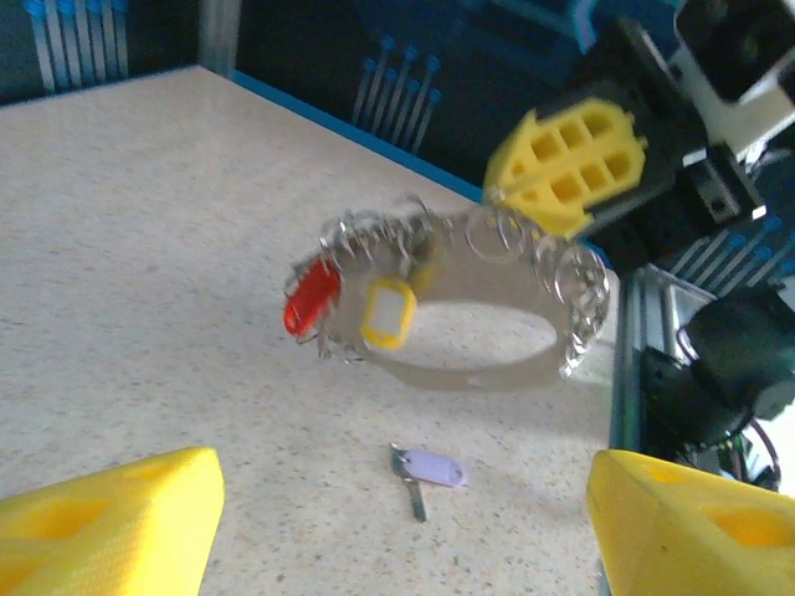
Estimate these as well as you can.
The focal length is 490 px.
If you slide a card upward over the picture from the bottom, which of the yellow-headed key at <386, 312> or the pale lilac key at <430, 471> disappears later? Format: JSON
Answer: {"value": "the yellow-headed key"}
Is it correct to say that the yellow-headed key at <386, 312> sits nearer to the camera than the pale lilac key at <430, 471>? Format: JSON
Answer: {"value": "yes"}
Someone says the pale lilac key at <430, 471> is farther from the camera than the yellow-headed key at <386, 312>. Are they right? Format: JSON
Answer: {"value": "yes"}
To crop the yellow-headed key at <386, 312> out of the photo while keeping the pale lilac key at <430, 471>, which edge should you trim from: top or bottom? Format: JSON
Answer: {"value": "top"}
